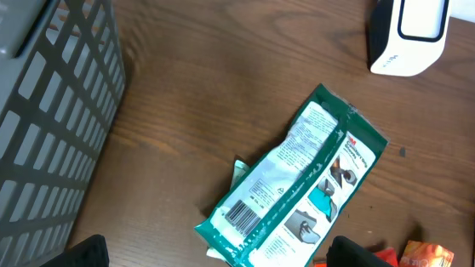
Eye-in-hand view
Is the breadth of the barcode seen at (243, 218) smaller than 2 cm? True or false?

False.

